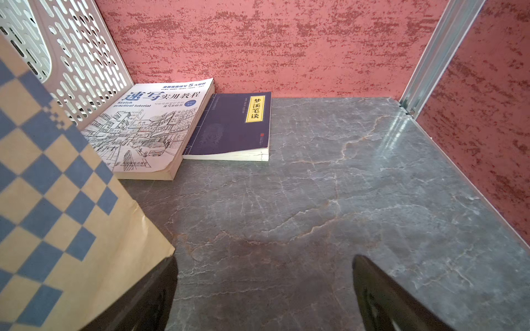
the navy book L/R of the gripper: left
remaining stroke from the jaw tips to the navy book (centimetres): 22.8
